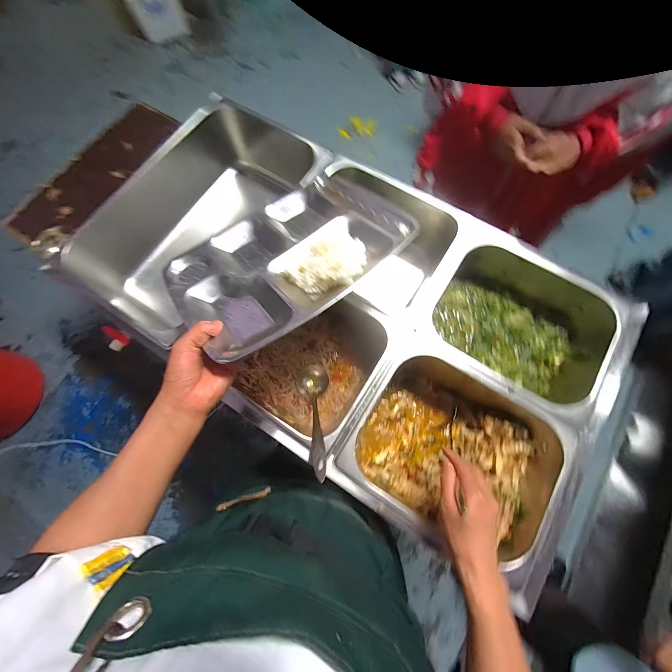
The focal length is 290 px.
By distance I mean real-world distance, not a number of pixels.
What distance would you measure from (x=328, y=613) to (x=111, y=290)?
29.41 inches

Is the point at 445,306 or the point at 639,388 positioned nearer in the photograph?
the point at 445,306

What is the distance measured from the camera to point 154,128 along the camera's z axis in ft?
3.233

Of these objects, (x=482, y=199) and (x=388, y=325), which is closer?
(x=388, y=325)

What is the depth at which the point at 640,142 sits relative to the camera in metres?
0.630

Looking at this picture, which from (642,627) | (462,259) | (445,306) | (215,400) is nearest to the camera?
(215,400)

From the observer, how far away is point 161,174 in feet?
2.085

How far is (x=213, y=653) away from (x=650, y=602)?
1.493 m

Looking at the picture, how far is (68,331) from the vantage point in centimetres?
145.5

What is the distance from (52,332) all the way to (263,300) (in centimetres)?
169.0

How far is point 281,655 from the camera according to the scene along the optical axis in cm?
15.8

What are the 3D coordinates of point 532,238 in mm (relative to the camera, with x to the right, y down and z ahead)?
(798, -397, 1161)

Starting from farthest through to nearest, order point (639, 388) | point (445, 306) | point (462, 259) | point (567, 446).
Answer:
1. point (639, 388)
2. point (445, 306)
3. point (462, 259)
4. point (567, 446)

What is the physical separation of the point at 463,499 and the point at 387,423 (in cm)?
23.4

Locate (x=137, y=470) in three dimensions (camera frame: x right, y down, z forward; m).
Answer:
(-0.218, 0.147, 0.313)

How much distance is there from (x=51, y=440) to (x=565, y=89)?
2.112 metres

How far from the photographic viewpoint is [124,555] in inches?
8.02

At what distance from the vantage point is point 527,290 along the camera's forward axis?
0.656m

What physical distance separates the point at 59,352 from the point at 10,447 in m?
0.447

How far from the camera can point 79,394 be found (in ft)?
4.482

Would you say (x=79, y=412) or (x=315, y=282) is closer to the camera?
(x=315, y=282)

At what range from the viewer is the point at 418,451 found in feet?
1.889

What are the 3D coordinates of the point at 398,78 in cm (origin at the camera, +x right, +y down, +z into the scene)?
(42.3, -172.7, 191.9)
